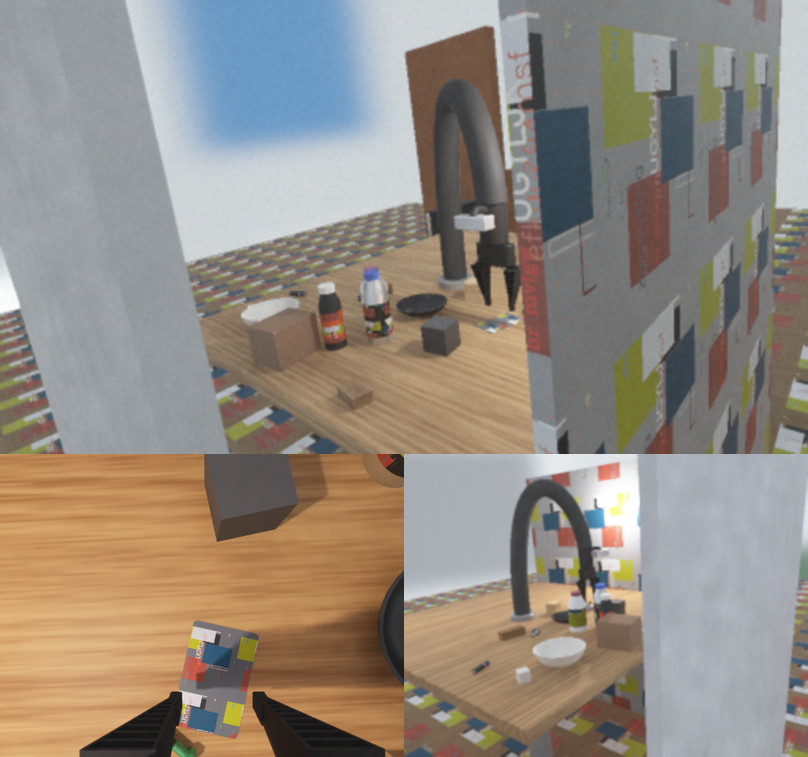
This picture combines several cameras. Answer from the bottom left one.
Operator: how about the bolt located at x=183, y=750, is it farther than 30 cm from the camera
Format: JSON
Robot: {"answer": false}
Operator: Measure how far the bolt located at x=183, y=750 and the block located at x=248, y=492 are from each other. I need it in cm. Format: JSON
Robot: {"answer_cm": 18.8}
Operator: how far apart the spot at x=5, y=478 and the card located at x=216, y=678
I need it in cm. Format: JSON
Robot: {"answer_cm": 23.8}
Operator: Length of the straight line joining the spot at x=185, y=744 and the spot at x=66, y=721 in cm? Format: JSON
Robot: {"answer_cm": 9.9}
